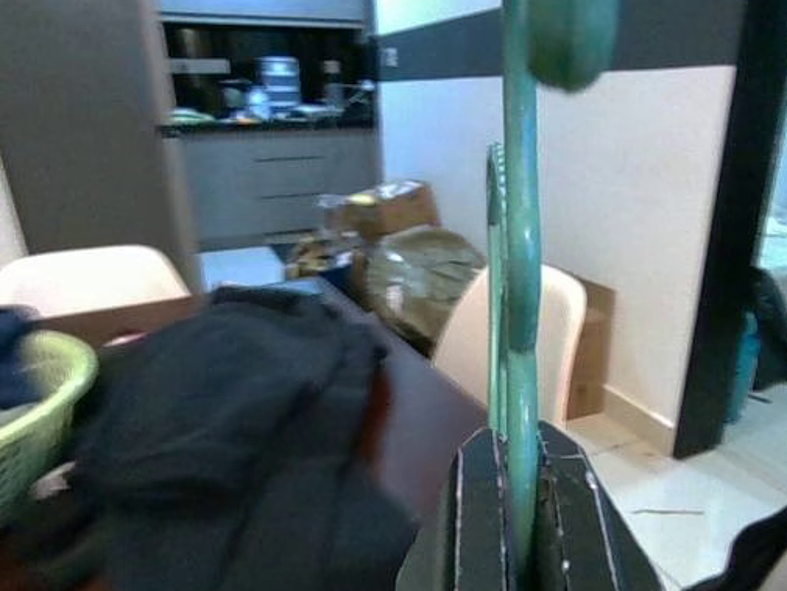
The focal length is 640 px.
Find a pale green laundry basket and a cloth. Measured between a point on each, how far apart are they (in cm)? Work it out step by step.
Pale green laundry basket: at (5, 460), depth ≈ 41.3 cm
Cloth: at (259, 548), depth ≈ 37.6 cm
Gap in the image plane ≈ 18.2 cm
Depth gap = 41.3 − 37.6 = 3.7 cm
Total distance = √(gap in the image plane² + depth gap²) = √(18.2² + 3.7²) = 18.6 cm
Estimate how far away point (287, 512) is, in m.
0.40
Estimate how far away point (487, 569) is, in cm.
7.1
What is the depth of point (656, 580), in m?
0.07
